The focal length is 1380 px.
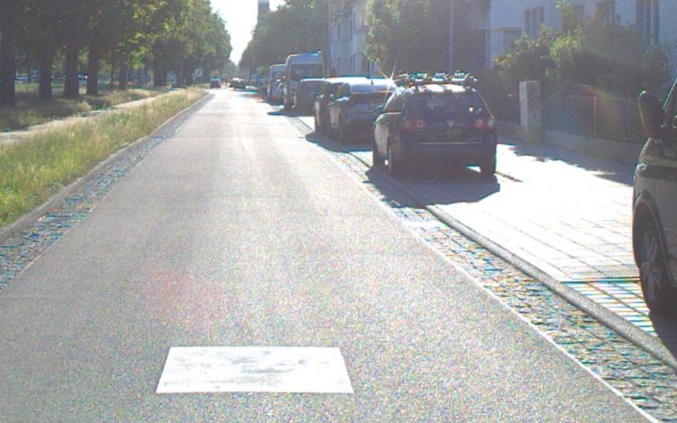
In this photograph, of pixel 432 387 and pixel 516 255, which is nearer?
pixel 432 387

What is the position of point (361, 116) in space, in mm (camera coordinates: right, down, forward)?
(552, -2242, 34184)

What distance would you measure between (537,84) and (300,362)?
24.2 meters

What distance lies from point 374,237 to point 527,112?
17.6 metres

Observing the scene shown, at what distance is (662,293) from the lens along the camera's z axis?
9712 millimetres

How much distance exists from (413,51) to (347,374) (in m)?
47.7

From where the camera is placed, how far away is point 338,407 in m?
6.84

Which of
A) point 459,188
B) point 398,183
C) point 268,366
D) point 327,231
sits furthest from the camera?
point 398,183

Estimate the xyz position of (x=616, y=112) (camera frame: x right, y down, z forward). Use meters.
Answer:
(5.23, -1.79, 26.22)

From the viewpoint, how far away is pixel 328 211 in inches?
688

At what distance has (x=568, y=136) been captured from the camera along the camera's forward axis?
29227 millimetres

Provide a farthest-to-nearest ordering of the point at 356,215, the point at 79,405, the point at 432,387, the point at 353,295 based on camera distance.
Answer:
the point at 356,215, the point at 353,295, the point at 432,387, the point at 79,405

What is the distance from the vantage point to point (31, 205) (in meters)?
16.4

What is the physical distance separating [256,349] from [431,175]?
1531cm

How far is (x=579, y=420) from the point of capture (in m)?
6.61

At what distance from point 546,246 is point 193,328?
5.71 meters

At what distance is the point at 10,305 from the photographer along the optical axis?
32.5ft

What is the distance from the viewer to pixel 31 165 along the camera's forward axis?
20.9 m

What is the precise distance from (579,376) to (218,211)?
10.1 m

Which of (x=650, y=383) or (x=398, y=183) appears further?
(x=398, y=183)

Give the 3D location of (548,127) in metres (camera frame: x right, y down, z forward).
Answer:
(4.77, -1.83, 31.56)

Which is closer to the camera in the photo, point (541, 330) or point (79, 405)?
point (79, 405)

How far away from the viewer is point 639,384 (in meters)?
7.65
